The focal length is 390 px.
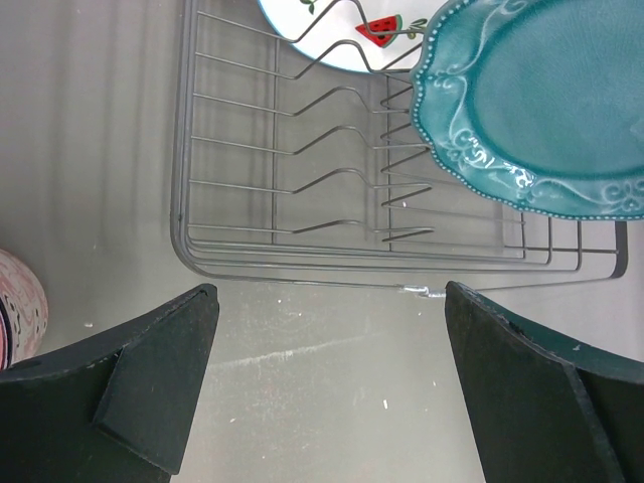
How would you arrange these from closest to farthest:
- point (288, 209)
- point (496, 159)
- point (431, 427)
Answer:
point (496, 159)
point (288, 209)
point (431, 427)

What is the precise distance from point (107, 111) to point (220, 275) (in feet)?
0.44

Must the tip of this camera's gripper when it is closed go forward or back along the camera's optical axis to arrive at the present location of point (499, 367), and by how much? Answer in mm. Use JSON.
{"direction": "back", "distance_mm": 50}

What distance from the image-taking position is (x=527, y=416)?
0.09 meters

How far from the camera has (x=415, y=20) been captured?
0.31 meters

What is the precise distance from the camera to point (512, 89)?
233mm

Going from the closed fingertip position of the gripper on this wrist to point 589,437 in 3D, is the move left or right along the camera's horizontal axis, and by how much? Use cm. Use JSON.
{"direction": "right", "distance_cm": 4.3}

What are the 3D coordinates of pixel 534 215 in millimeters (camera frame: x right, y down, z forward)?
(259, -33, 487)

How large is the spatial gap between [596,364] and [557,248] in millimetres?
505

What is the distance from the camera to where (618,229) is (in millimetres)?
593

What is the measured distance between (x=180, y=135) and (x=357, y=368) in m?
0.24

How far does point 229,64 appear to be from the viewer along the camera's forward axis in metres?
0.30

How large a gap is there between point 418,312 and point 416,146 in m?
0.16

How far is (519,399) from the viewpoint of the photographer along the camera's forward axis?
0.09 metres

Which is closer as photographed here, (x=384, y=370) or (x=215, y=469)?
(x=215, y=469)

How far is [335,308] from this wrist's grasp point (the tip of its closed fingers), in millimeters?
191

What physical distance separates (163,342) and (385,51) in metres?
0.32

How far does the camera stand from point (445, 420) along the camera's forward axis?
39.3cm

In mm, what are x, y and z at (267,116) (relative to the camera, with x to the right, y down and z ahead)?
(-48, -101, 313)

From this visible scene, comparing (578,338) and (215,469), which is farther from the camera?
(578,338)

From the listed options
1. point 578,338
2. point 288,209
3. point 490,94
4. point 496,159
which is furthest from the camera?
point 578,338

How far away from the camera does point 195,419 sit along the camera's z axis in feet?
0.90

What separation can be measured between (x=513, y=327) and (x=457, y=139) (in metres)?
0.20

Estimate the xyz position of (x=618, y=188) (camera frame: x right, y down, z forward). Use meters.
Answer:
(0.190, -0.035, 0.253)

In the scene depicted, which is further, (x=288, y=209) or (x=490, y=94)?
(x=288, y=209)

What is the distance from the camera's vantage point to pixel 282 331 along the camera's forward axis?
0.31m

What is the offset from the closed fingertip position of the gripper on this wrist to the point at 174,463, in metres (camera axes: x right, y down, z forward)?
(-0.044, 0.044, -0.039)
